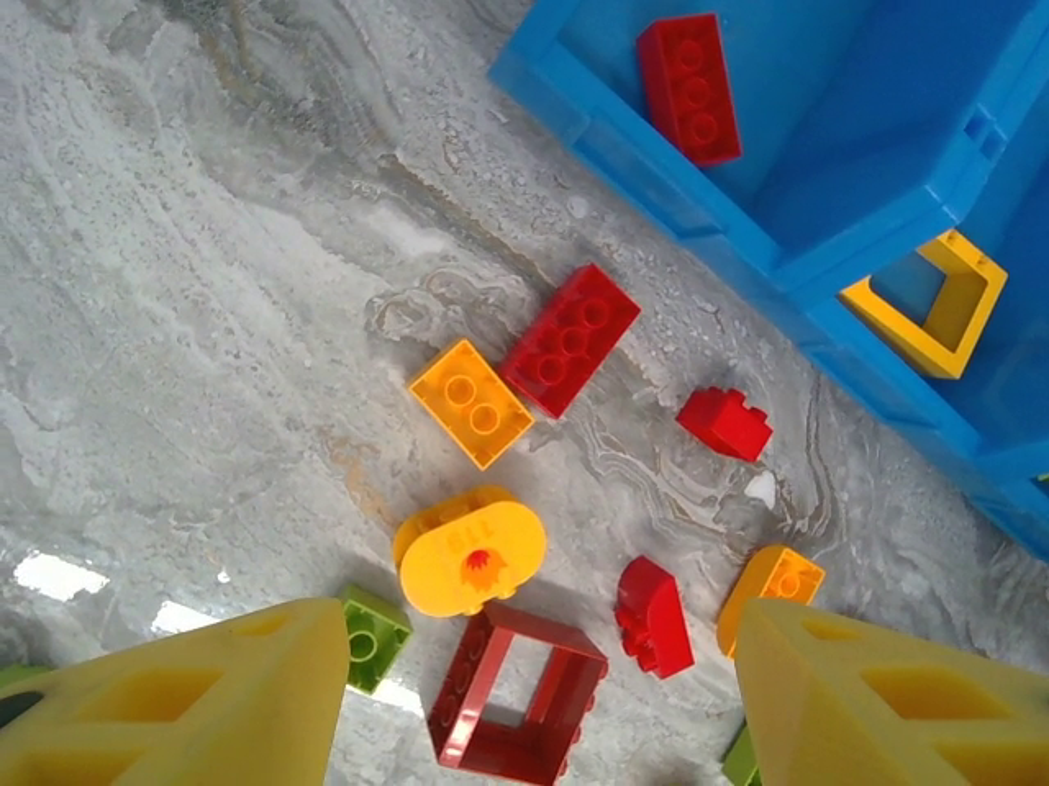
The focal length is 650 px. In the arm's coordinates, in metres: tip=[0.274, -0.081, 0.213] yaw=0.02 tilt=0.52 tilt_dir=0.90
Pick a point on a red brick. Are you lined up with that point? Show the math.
Red brick: at (690, 85)
Where the gripper would land: (386, 452)
Error right in the image ≈ 0.134 m
Error up in the image ≈ 0.162 m
Image right, in the arm's axes = (cos(yaw), sin(yaw)) = (cos(0.02), sin(0.02)) = (1.000, 0.020)
Image up, in the arm's axes = (-sin(yaw), cos(yaw)) = (-0.020, 1.000)
Move = error right · image right + error up · image up = 0.134 · (1.000, 0.020) + 0.162 · (-0.020, 1.000) = (0.131, 0.165) m
Target = tip + move = (0.274, -0.081) + (0.131, 0.165) = (0.405, 0.084) m
Length of the move = √(0.131² + 0.165²) = 0.211 m
Lined up (within 0.02 m)? 0.211 ≥ 0.02, so no
